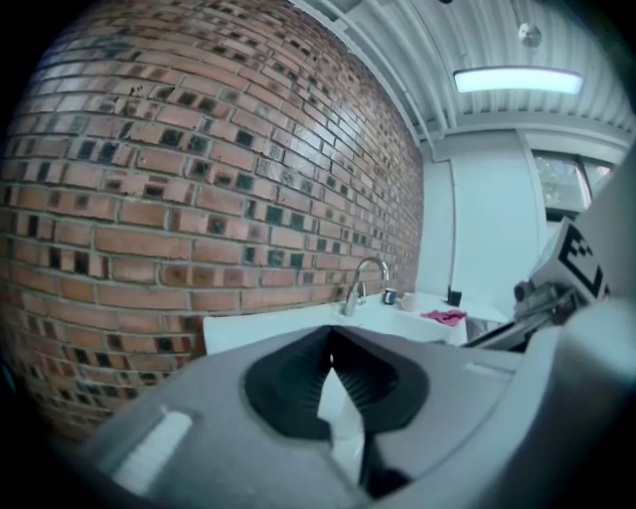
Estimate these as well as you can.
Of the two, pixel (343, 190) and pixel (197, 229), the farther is pixel (343, 190).
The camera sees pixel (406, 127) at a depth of 112.3 centimeters.
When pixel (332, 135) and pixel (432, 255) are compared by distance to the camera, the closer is pixel (332, 135).
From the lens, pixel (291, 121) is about 38.9 centimeters away.
